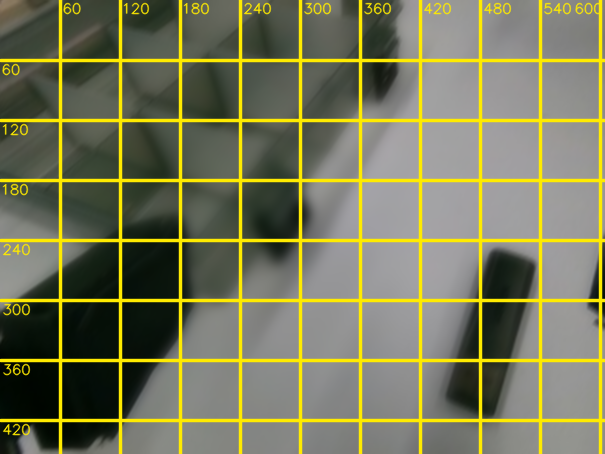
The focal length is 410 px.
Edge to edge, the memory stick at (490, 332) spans 1.7 cm.
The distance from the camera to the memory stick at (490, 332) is 14.4 cm.
